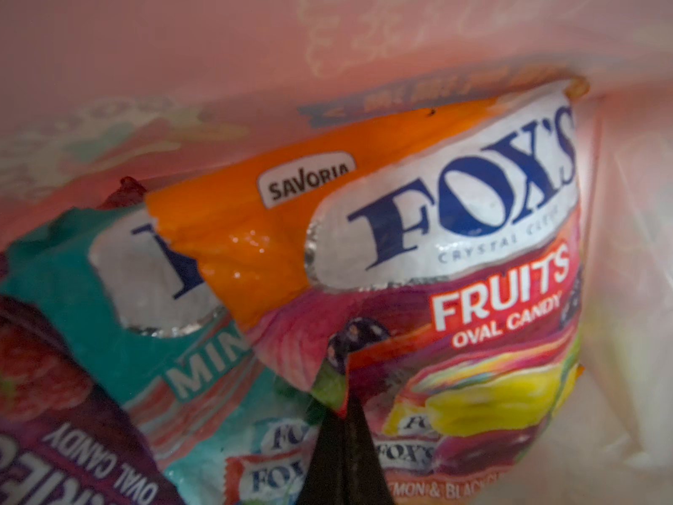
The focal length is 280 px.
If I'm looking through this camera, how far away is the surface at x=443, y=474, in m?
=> 0.090 m.
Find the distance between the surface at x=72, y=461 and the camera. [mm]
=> 82 mm.
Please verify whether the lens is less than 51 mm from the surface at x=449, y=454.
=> No.
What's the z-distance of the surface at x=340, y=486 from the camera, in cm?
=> 6.2 cm.
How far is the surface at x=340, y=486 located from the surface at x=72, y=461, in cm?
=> 7.9 cm.
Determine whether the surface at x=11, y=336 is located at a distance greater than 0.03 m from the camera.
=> Yes.
